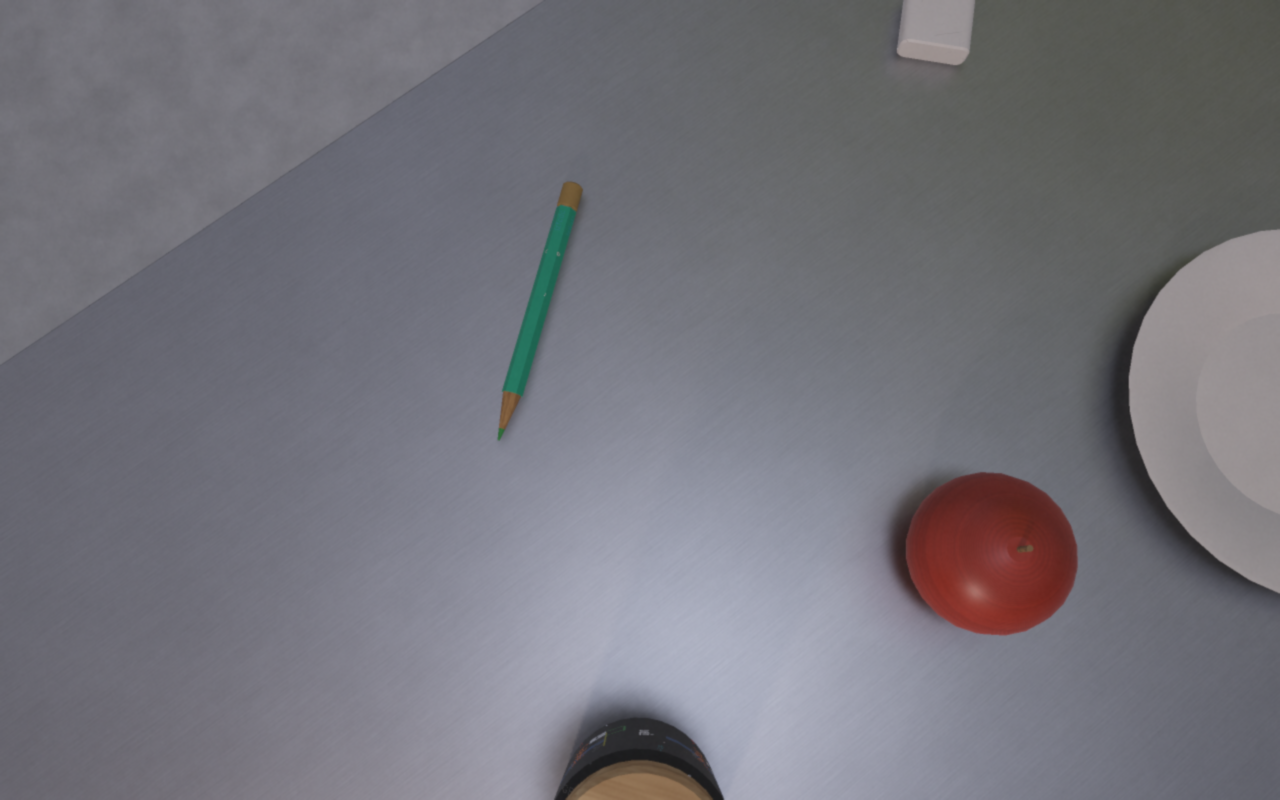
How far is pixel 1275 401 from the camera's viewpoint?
0.451 metres

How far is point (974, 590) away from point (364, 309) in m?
0.317

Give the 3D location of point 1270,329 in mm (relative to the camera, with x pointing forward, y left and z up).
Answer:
(459, -317, 35)

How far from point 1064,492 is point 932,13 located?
0.258m

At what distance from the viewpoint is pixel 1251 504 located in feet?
1.443

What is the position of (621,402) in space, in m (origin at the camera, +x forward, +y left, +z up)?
(0.454, 0.009, -0.001)

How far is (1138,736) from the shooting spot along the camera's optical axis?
423 millimetres

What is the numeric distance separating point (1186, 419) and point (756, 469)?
212 mm

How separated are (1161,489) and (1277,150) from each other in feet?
0.672

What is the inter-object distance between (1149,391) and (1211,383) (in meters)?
0.039

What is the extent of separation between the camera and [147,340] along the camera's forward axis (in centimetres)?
46.0

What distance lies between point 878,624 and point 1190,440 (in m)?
0.178

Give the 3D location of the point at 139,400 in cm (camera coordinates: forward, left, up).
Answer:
(45.3, 24.9, 0.0)

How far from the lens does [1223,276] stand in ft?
1.492

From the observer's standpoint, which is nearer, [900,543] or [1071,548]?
[1071,548]

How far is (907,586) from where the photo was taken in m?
0.436

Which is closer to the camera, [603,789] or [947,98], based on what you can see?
[603,789]

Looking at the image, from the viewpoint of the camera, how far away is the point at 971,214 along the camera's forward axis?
475 mm

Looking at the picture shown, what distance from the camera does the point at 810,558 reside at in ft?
1.439

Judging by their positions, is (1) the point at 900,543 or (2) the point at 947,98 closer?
(1) the point at 900,543

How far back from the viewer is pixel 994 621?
1.255 ft

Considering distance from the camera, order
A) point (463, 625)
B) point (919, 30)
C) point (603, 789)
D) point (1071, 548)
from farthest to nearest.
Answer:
point (919, 30)
point (463, 625)
point (1071, 548)
point (603, 789)

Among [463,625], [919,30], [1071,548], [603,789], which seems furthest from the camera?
[919,30]
